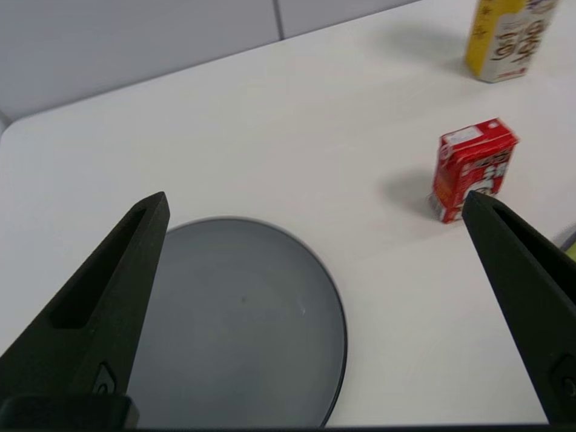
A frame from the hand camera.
Straight-line distance, the point at <76, 197> to the plate at <238, 319>?
A: 5.1 inches
B: 10.0 inches
B
Roughly how far is the point at <410, 237> from the point at <467, 182> in the actual scene?
A: 0.8 inches
B: 5.3 inches
C: 2.8 inches
D: 1.5 inches
C
The point at <467, 182> — depth?
A: 38.4 inches
B: 68.3 inches
C: 21.6 inches
D: 12.2 inches
D
Find the depth of the plate at <238, 319>.
A: 33.1 inches
B: 20.6 inches
C: 12.9 inches
C
depth of the point at <410, 237>
A: 4.7 inches
B: 2.7 inches
C: 13.9 inches
D: 8.1 inches
C
Distance of the point at <72, 78> from the lens?
A: 94.6 inches
B: 9.6 inches
C: 20.6 inches
D: 44.2 inches
C
